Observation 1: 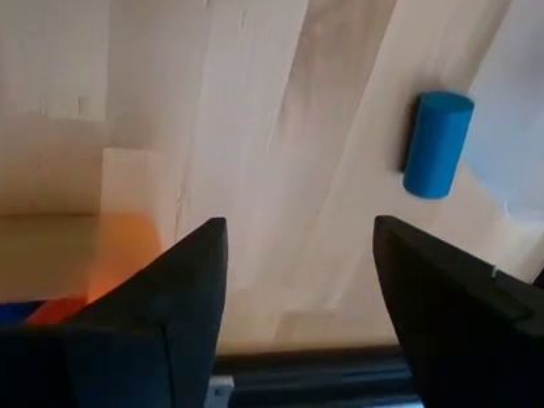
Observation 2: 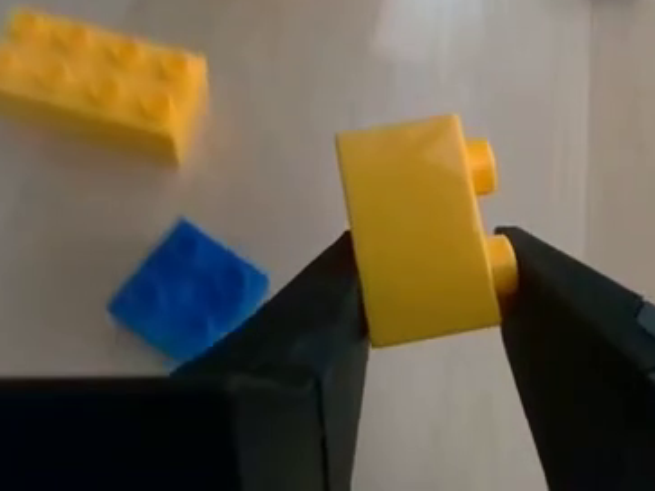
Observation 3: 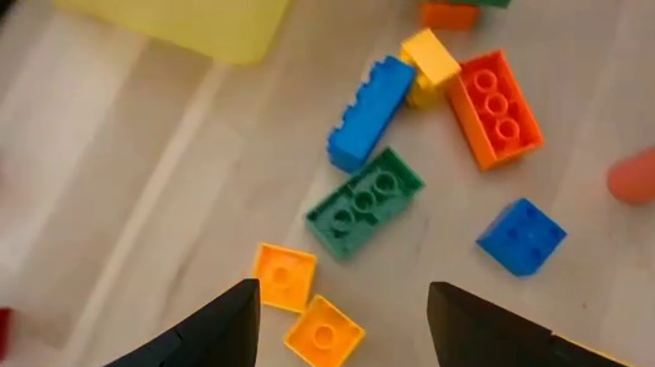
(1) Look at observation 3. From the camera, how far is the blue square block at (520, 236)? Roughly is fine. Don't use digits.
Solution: nine inches
